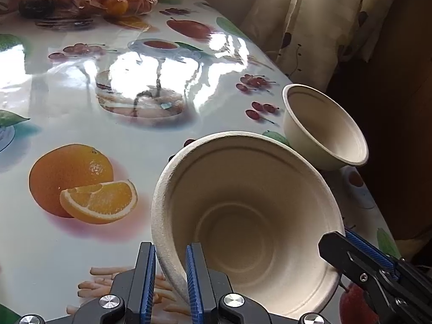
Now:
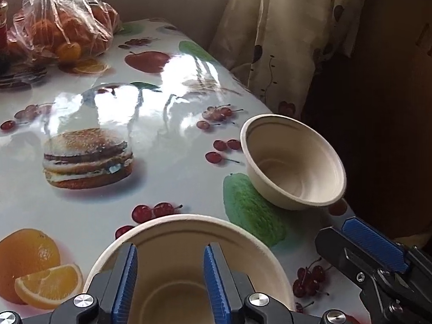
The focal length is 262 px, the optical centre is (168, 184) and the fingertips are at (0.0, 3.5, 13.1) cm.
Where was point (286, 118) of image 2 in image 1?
[317, 92]
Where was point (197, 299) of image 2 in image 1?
[250, 221]
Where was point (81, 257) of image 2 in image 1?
[136, 175]
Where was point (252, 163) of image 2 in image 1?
[293, 115]
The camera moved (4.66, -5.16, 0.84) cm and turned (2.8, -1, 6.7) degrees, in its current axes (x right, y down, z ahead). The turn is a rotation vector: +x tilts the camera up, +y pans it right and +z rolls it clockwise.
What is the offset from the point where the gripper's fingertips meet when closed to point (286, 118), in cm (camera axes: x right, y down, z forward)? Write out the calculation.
Same point in image 1: (317, 92)
Lens distortion: too large to triangulate
Estimated depth: about 28.7 cm
Right of the camera: about 14.2 cm
Down from the camera: about -7.9 cm
From the fingertips = (right, down, depth) - fingertips = (14.2, -7.9, 28.7) - (0.0, 3.5, 13.1) = (14.2, -11.4, 15.6) cm
Between the fingers? no
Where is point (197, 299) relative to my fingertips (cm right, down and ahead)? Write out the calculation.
Same point in image 1: (250, 221)
Lens distortion: too large to triangulate
Estimated depth: about 18.6 cm
Right of the camera: about 2.2 cm
Down from the camera: about 8.8 cm
From the fingertips = (right, down, depth) - fingertips = (2.2, 8.8, 18.6) - (0.0, 3.5, 13.1) = (2.2, 5.3, 5.5) cm
Between the fingers? no
